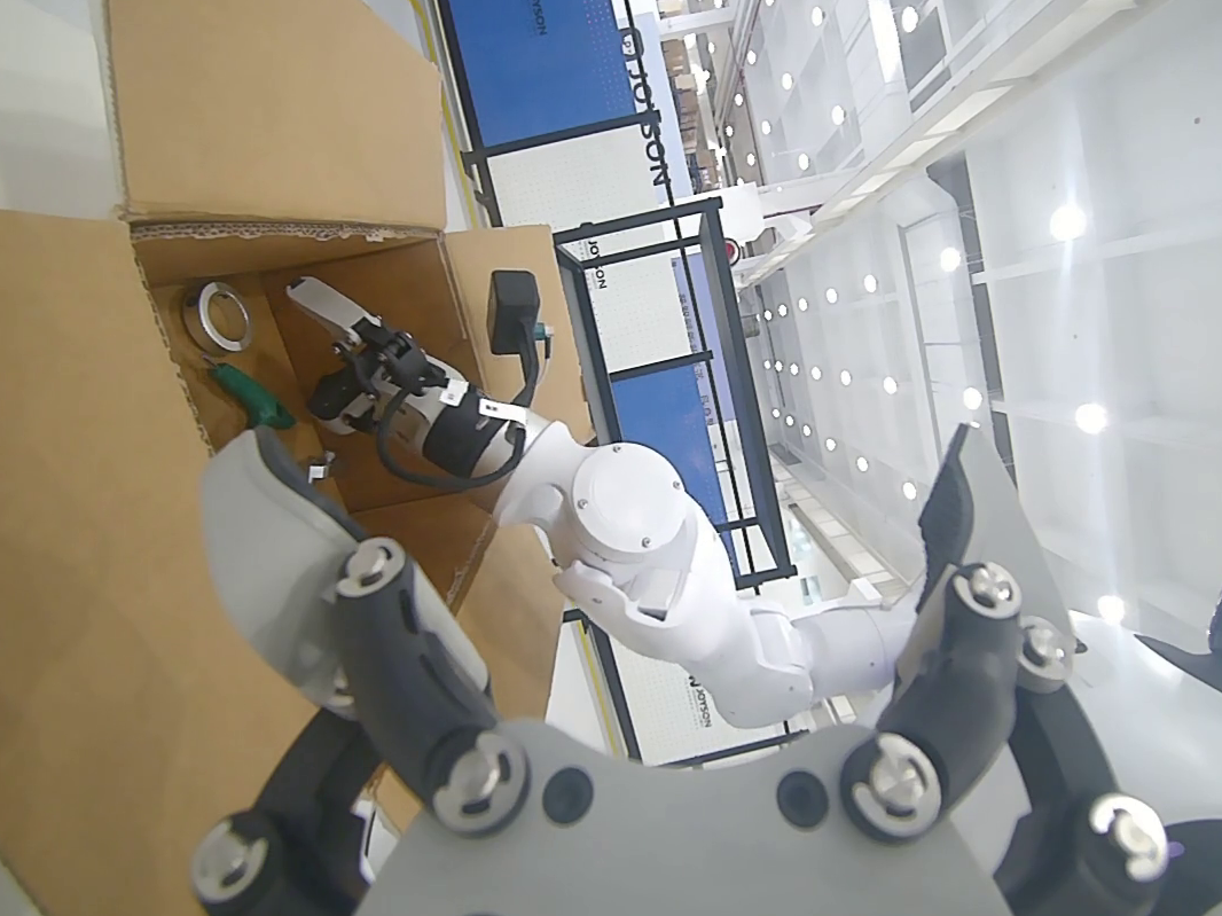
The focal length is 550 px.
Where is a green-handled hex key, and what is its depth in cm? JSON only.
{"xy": [251, 393], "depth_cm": 38.7}
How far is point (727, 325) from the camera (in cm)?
113.7
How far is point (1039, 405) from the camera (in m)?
4.618
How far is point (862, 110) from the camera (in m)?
4.930
